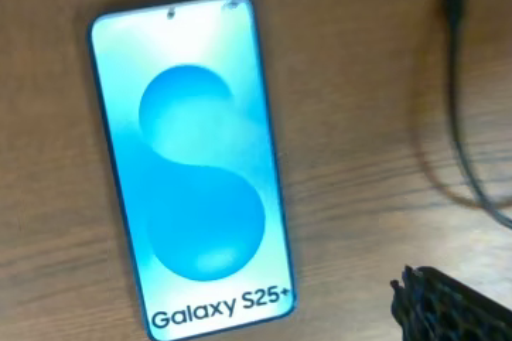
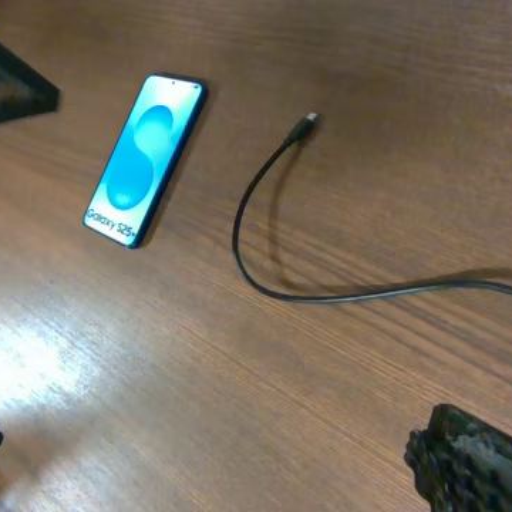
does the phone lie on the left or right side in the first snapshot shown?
left
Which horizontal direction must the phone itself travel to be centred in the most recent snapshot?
right
